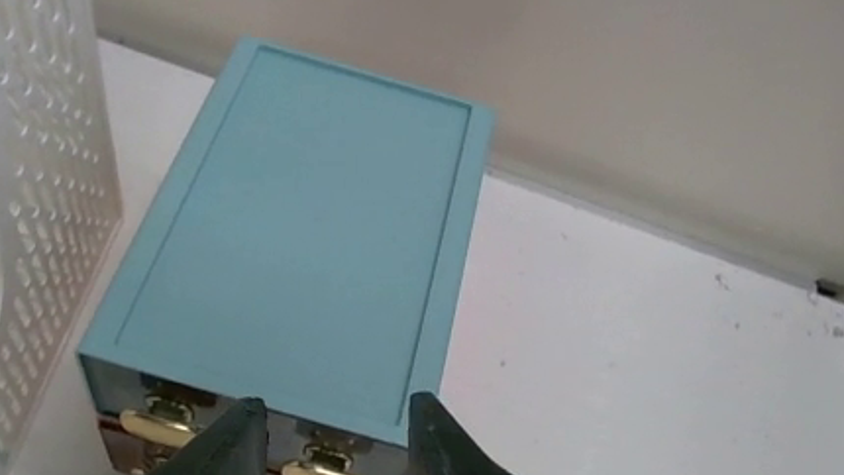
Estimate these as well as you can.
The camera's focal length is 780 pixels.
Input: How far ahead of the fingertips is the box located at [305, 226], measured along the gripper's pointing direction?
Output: ~20.9 centimeters
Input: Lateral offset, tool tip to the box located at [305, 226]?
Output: 2.4 centimeters to the left
